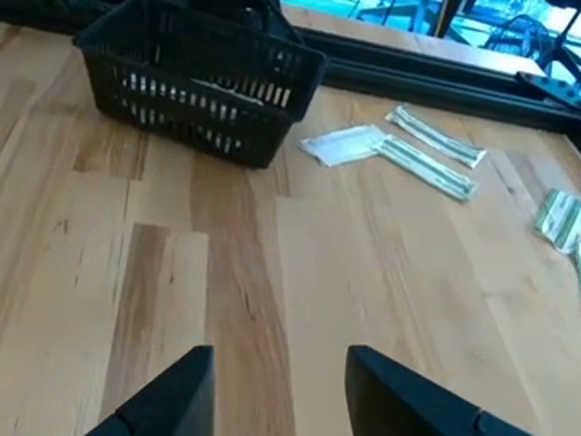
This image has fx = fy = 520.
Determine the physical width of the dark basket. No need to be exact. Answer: 15 cm
